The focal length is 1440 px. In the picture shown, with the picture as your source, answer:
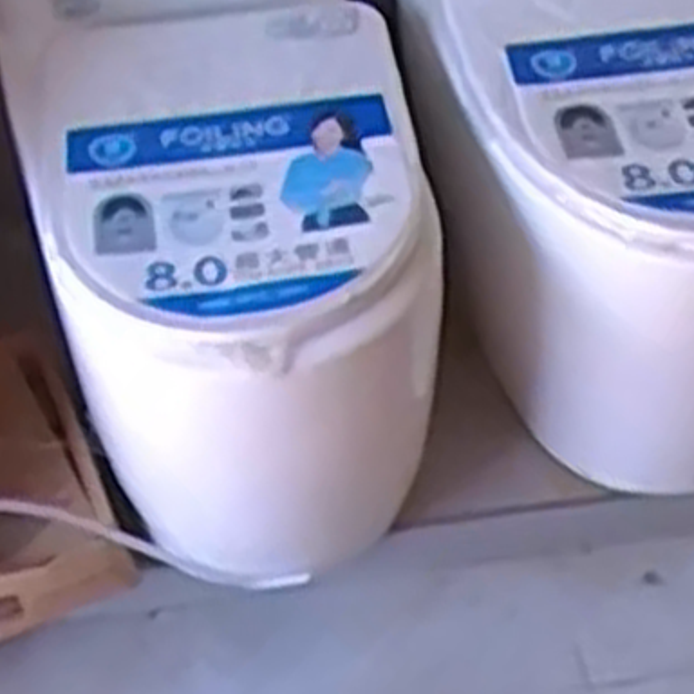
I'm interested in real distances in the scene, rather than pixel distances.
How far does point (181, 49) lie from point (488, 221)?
40.3cm

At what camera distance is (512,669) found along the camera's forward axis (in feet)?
5.071

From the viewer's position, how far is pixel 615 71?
143.7 cm

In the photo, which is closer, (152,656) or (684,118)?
(684,118)

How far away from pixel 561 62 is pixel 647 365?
0.312 m

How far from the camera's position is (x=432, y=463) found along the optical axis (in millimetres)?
1566

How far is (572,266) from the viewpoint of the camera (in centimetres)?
132.2

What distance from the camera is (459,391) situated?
5.035 ft

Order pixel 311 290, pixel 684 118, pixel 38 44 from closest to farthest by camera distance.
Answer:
pixel 311 290 < pixel 684 118 < pixel 38 44

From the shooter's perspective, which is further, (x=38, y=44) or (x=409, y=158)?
(x=38, y=44)

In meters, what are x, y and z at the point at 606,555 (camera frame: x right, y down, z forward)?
(0.291, 0.234, 1.646)

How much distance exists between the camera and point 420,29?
156.0cm

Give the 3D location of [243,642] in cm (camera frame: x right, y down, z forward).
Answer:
(-11.2, 31.7, 155.3)

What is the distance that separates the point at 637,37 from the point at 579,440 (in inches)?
16.76

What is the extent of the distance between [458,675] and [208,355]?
531 mm

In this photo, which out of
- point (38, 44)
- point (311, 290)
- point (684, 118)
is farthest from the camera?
point (38, 44)

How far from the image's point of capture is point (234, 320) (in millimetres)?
1207

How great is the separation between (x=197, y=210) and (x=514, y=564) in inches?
23.45

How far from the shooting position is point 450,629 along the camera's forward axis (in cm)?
156.5

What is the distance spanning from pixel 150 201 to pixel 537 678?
65.3 cm

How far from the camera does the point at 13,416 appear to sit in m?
1.614

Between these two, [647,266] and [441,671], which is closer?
[647,266]

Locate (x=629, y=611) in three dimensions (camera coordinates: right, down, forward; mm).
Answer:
(309, 290, 1608)
